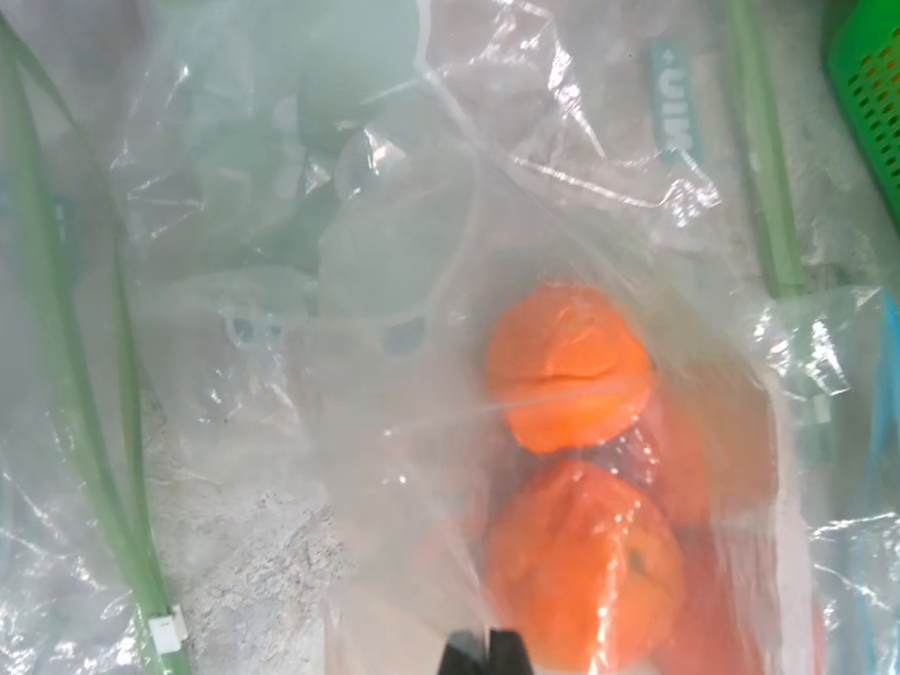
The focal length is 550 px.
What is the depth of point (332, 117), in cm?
25.9
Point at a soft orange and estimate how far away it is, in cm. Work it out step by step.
Pixel: (568, 366)
Edge pixels: (520, 302), (610, 438)
Apparent size = √((610 - 520)² + (438 - 302)²) = 163 px
Actual size ≈ 7.1 cm
Depth = focal length × actual size / apparent size = 550 × 7.1 / 163 = 24.0 cm
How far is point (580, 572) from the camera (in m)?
0.210
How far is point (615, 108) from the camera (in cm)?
30.1
